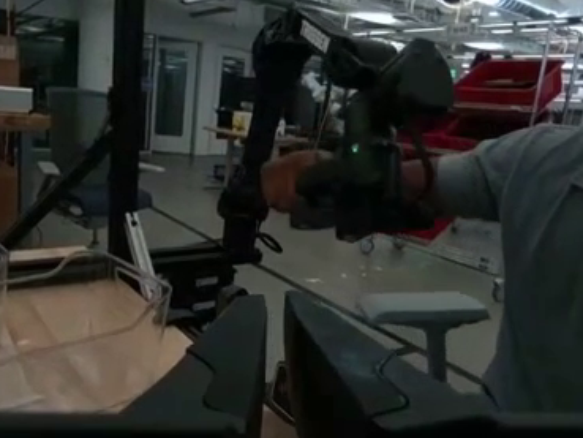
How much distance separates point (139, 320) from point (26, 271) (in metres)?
0.23

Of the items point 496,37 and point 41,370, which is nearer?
point 41,370

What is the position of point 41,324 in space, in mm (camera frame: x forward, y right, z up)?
(616, -317, -135)

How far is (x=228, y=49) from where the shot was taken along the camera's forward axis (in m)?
5.15

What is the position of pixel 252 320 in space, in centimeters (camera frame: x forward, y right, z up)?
(8.9, -0.7, -1.8)

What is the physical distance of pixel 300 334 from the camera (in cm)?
9.1

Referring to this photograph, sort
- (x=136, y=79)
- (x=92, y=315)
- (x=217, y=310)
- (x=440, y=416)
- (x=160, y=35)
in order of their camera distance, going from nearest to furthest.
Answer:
(x=440, y=416)
(x=92, y=315)
(x=136, y=79)
(x=217, y=310)
(x=160, y=35)

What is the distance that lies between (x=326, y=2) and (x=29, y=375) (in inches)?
213.63

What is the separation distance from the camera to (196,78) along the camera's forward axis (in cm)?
504.3

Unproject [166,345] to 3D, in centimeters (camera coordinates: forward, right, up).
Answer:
(61.4, -15.4, -15.6)

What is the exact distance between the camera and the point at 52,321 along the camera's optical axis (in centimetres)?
62.5

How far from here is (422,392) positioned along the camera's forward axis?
66 millimetres

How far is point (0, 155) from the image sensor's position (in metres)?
2.73

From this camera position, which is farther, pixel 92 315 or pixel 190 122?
pixel 190 122

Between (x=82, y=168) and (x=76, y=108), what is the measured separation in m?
2.71

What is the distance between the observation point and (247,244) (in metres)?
0.97

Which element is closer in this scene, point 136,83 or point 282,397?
point 282,397

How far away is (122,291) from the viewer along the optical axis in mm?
757

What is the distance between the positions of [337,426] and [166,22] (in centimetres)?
546.6

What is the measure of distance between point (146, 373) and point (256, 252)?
0.47m

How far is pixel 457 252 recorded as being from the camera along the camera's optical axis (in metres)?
4.07

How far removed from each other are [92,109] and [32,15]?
7.519ft

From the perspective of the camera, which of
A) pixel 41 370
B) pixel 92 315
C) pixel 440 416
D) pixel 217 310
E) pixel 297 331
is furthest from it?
pixel 217 310
